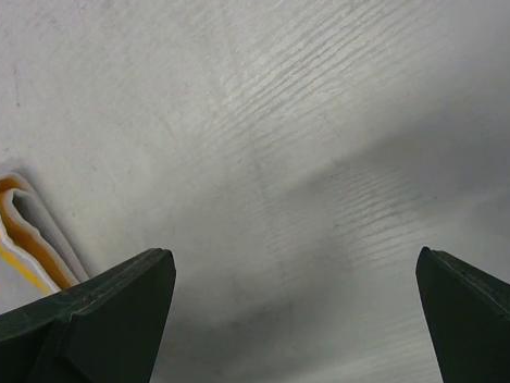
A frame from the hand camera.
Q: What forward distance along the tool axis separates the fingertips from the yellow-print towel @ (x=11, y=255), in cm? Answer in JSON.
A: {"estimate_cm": 6.1}
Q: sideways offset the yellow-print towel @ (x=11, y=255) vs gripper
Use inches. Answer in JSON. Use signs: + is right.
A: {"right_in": -6.8}
